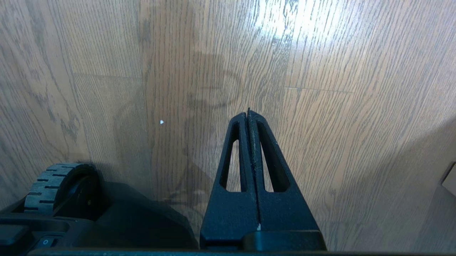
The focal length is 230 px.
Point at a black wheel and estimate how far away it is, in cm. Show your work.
Pixel: (56, 180)
Edges: (43, 171), (66, 197)
Span in pixels = √((66 - 43)² + (197 - 171)²) = 35 px
Real span ≈ 6.3 cm
Depth = focal length × real span / span in pixels = 230 × 6.3 / 35 = 41.4 cm
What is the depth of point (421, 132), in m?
0.426
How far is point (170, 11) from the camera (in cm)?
35.5
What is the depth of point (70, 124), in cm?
44.5
